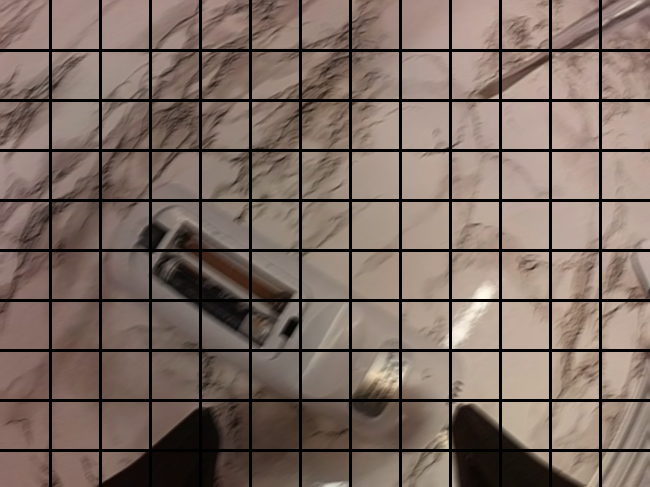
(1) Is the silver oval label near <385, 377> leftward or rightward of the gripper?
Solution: right
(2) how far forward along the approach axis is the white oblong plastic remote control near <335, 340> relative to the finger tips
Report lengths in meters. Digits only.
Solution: 0.024
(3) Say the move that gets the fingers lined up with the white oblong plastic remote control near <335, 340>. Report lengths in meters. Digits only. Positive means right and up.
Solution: (0.000, 0.015)
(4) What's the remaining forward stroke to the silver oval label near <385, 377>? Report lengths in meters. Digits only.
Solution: 0.017
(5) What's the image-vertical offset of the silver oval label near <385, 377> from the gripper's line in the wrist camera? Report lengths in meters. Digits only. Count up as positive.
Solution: 0.005
